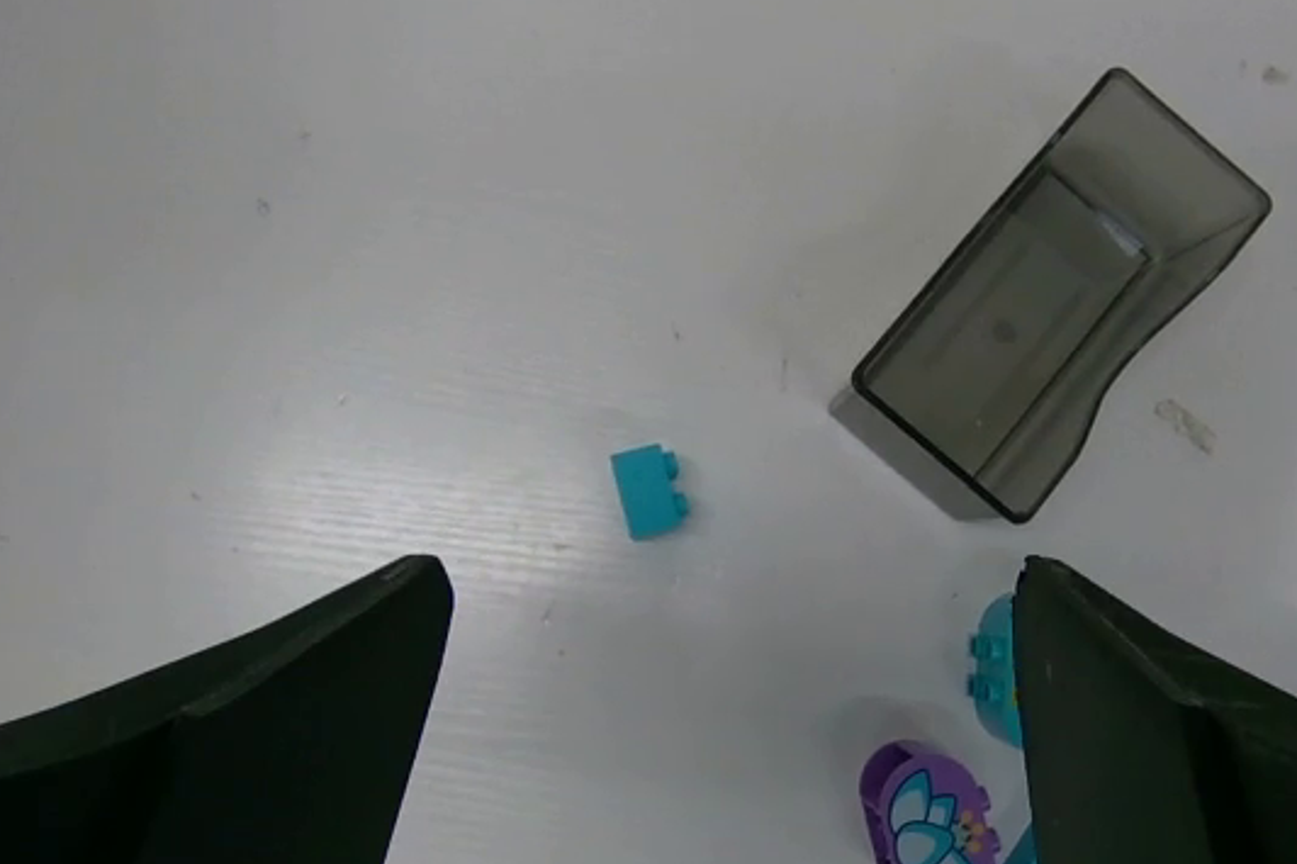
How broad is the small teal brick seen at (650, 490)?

Close to 2.2 centimetres.

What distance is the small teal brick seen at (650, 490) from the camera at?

The depth is 35.2 centimetres.

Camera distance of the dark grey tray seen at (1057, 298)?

Maybe 40.6 centimetres.

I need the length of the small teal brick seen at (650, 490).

3.3 centimetres.

